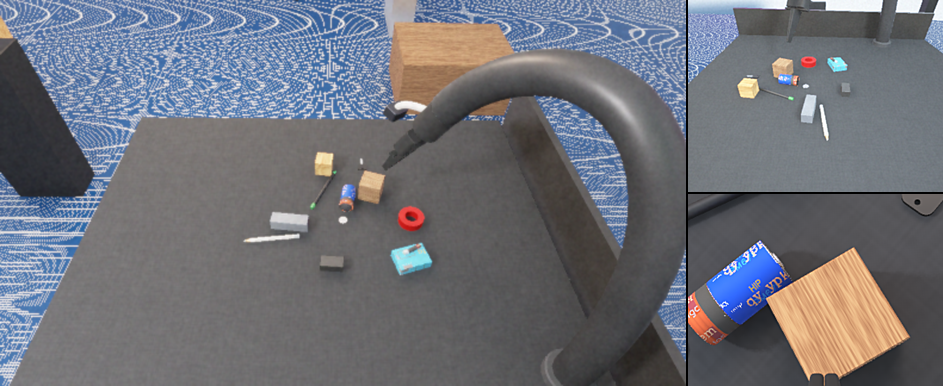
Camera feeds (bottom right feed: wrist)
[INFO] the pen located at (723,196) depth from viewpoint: 26.6 centimeters
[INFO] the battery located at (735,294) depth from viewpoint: 22.8 centimeters
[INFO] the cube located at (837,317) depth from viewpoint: 19.8 centimeters
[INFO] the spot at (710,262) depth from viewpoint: 26.8 centimeters
